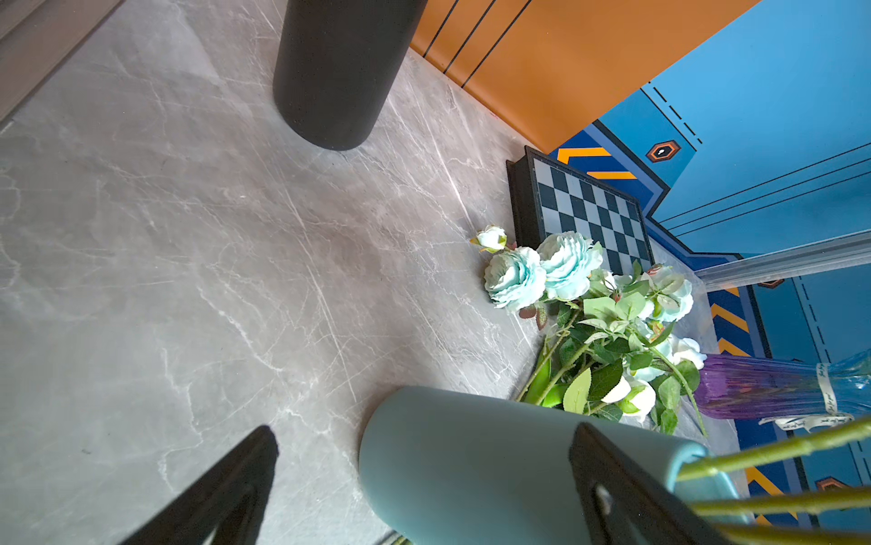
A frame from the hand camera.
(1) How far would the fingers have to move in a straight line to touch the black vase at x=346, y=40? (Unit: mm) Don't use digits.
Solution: Two hundred forty-one millimetres
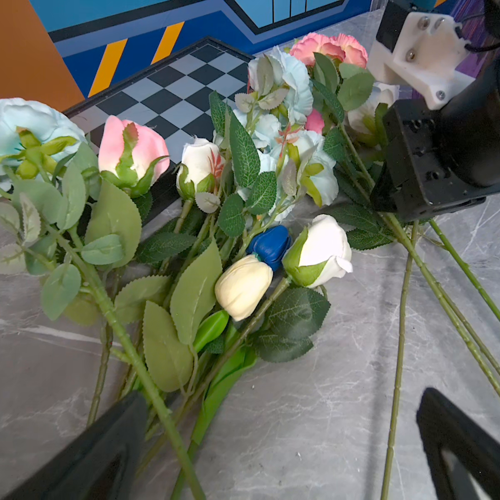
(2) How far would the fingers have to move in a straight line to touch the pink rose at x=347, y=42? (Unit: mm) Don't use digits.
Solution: Three hundred sixteen millimetres
